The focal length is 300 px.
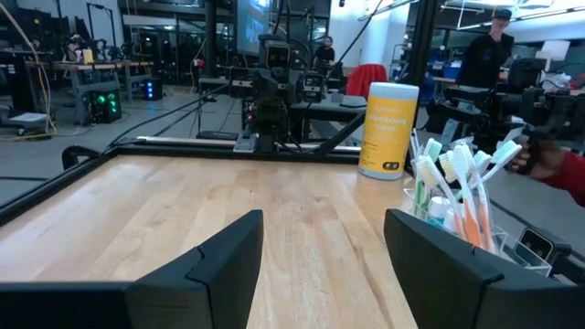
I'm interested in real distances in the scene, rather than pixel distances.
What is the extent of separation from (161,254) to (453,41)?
6.04m

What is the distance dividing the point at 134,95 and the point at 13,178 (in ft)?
11.10

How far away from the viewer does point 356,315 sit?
0.31 meters

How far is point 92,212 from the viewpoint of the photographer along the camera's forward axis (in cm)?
46.1

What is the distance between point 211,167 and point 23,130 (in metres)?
4.23

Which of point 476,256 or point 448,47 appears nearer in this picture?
point 476,256

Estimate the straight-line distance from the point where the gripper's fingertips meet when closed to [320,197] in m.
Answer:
0.47

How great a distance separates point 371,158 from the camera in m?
0.68

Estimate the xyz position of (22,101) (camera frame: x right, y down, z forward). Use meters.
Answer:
(-3.574, -0.860, 3.838)

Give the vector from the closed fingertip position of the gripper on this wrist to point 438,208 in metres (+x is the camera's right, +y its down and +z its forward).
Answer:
(0.156, 0.029, 0.230)

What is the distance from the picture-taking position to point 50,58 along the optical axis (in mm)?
3847

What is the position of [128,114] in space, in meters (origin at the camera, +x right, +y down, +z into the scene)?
(-2.751, -0.872, 4.856)

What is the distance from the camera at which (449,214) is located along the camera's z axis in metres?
0.33

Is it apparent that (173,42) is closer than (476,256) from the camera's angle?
No

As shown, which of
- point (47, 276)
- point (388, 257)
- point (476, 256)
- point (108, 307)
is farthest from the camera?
point (388, 257)

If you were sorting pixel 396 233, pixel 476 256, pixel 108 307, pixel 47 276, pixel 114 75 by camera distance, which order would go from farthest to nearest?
pixel 114 75 → pixel 47 276 → pixel 396 233 → pixel 476 256 → pixel 108 307

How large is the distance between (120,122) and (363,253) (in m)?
4.89

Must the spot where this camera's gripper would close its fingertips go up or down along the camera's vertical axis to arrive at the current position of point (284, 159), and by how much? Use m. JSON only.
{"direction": "up", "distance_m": 0.039}

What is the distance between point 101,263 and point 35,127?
4.40 metres

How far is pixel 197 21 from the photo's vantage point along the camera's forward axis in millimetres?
5081

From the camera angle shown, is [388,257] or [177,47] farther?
[177,47]

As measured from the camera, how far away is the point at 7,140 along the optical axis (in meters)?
3.36

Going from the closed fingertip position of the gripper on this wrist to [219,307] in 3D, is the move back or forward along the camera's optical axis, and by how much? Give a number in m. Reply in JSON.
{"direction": "back", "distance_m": 0.046}

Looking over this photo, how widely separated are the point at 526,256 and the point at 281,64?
0.51 metres

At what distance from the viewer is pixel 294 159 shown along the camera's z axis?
2.502ft

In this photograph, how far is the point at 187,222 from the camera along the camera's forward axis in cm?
45.3

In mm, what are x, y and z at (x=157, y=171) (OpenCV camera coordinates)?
(-298, 8, 639)
